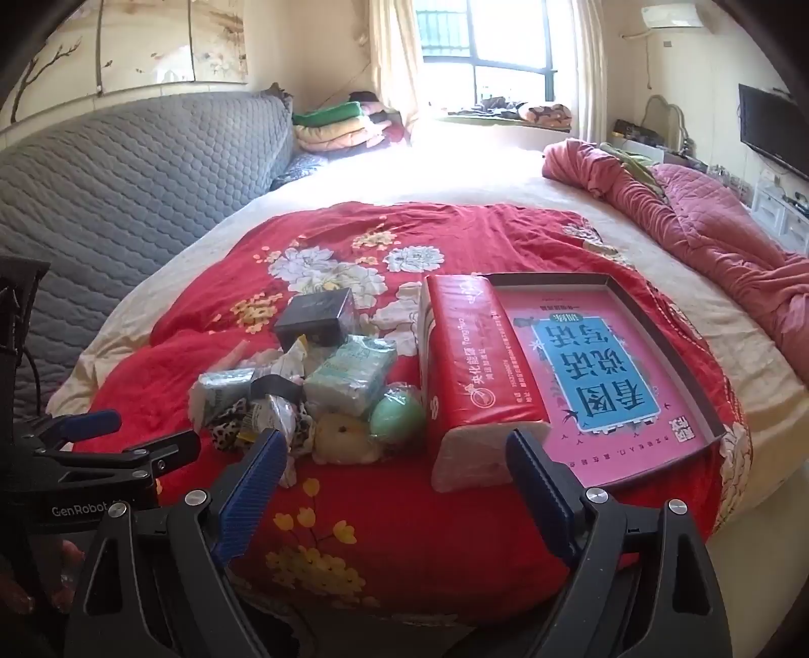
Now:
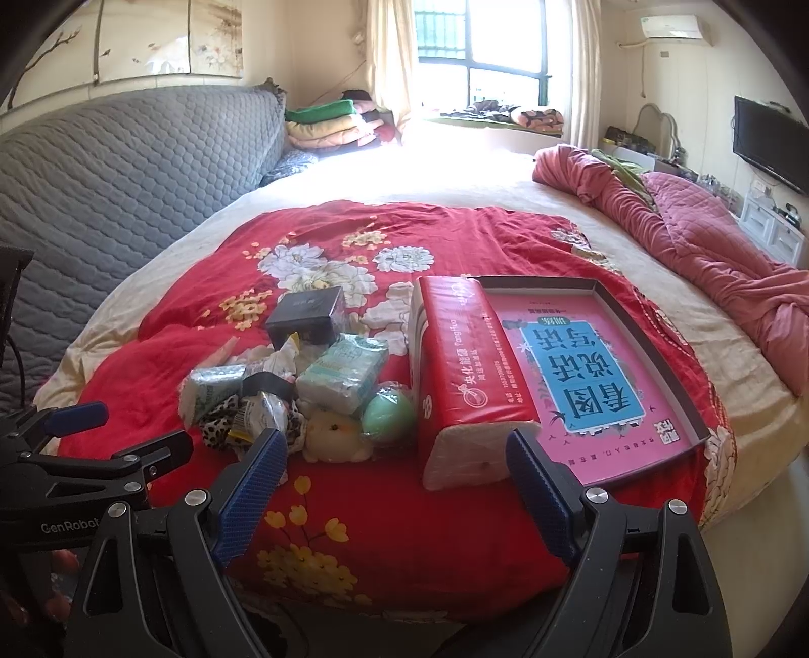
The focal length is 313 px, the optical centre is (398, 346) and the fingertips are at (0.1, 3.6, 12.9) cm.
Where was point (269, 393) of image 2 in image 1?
[277, 396]
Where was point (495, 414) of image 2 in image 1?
[503, 414]
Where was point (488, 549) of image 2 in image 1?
[498, 552]
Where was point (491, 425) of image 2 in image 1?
[498, 426]
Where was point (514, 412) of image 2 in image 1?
[522, 412]
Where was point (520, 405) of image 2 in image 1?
[529, 405]
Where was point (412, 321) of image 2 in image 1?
[420, 320]
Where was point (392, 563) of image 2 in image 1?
[400, 565]
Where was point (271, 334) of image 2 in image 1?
[280, 337]
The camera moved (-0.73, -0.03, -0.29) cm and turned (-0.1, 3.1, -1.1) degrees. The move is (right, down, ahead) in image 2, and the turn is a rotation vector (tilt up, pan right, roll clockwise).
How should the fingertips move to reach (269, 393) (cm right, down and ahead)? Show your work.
Same point in image 1: (277, 396)
Lens distortion: too large to triangulate
Depth ≈ 23.0 cm
Right of the camera ≈ -10.1 cm
Down from the camera ≈ 3.7 cm
Offset = (right, down, depth) − fingertips = (-10.1, 3.7, 23.0) − (0.1, 3.6, 12.9) = (-10.2, 0.1, 10.1) cm
Would the fingertips close on that exact spot? no
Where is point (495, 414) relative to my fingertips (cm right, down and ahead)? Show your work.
Same point in image 1: (503, 414)
Lens distortion: too large to triangulate
Depth ≈ 18.4 cm
Right of the camera ≈ 6.0 cm
Down from the camera ≈ 4.2 cm
Offset = (right, down, depth) − fingertips = (6.0, 4.2, 18.4) − (0.1, 3.6, 12.9) = (5.9, 0.6, 5.5) cm
Would the fingertips close on that exact spot? no
